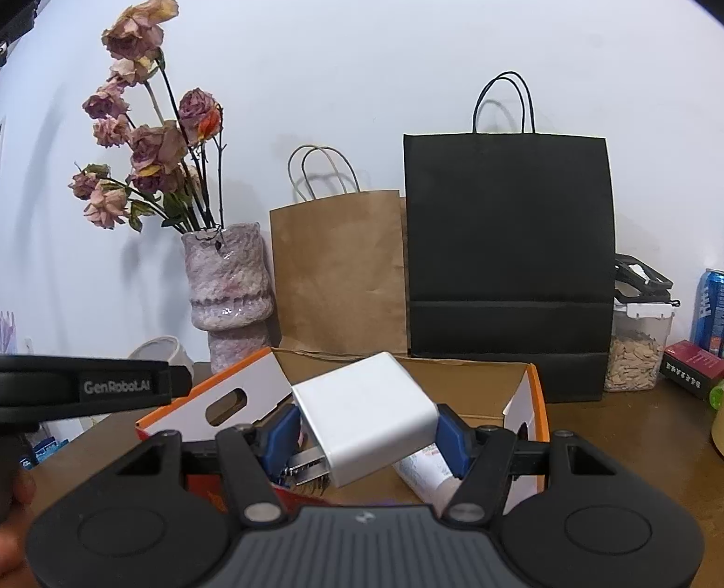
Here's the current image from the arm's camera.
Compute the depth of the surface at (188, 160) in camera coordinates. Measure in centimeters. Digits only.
43.5
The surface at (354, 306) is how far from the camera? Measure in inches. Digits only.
17.7
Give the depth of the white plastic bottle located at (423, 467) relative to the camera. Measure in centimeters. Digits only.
22.7
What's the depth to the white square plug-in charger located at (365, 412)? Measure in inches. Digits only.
4.9
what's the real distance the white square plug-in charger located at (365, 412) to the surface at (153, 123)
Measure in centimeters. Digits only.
74.3
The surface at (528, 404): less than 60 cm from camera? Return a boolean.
true
